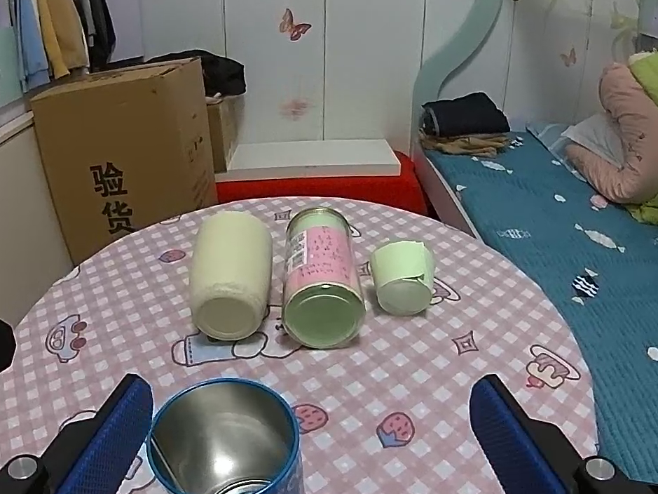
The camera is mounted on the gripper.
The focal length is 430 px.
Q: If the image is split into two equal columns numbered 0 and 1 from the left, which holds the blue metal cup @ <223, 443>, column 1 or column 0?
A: column 0
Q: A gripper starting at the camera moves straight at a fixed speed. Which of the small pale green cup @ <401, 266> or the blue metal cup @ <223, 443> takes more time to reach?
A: the small pale green cup
